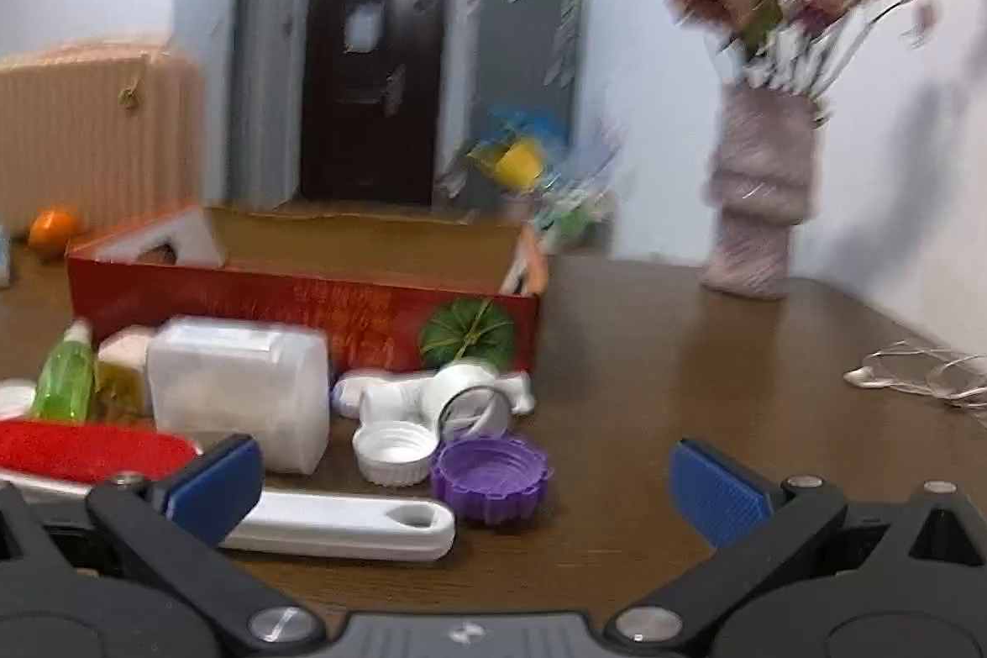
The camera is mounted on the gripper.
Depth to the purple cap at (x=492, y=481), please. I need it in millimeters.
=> 266 mm.
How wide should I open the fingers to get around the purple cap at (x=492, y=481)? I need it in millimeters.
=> 52 mm.
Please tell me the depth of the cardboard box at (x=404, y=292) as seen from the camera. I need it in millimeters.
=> 365 mm.
